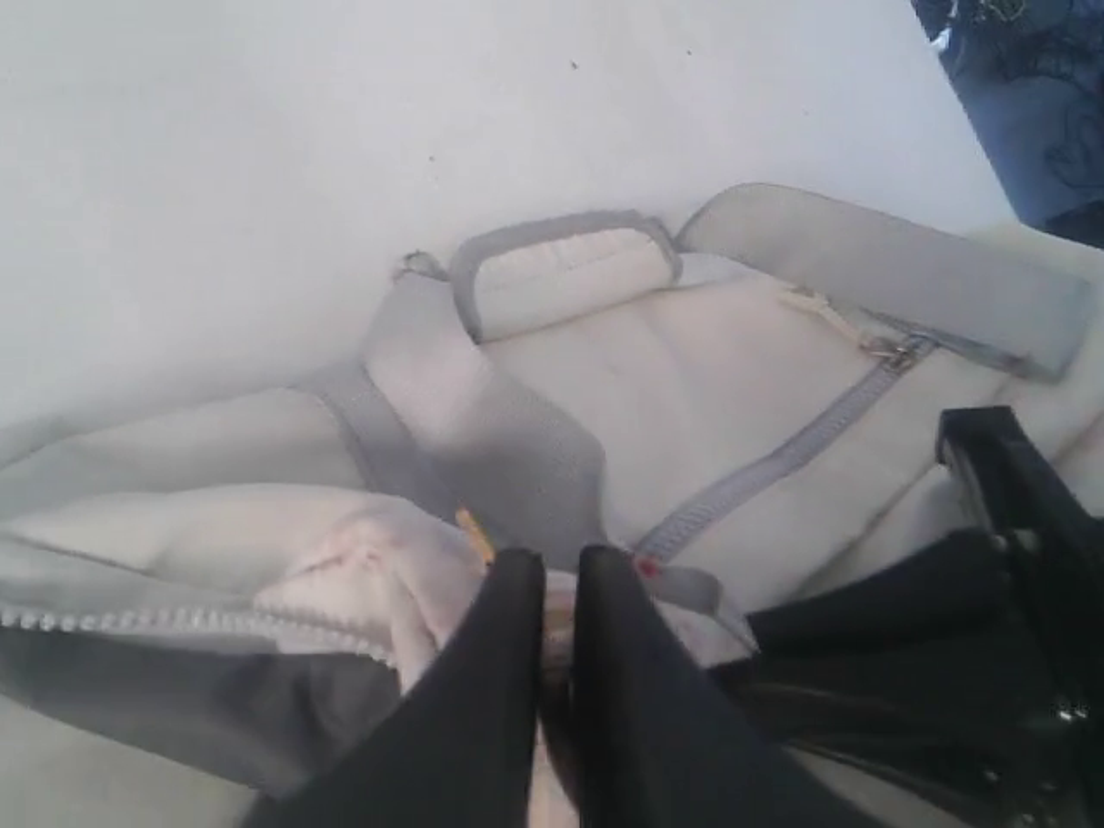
Query: Give an estimate of the overall length of the grey webbing strap at (1003, 311). In inches, please. No need to be exact.
Result: 6 in
Query: The grey webbing strap at (1003, 311) is how far from the camera?
Options: 12 in | 5 in | 55 in | 25 in
Result: 12 in
Query: Tell me how far it is between the grey zipper at (737, 487) and the grey webbing strap at (1003, 311).
Options: 3 in | 5 in | 1 in
Result: 5 in
Query: Find the depth of the grey zipper at (737, 487).
Options: 11 in | 2 in | 7 in | 4 in
Result: 11 in
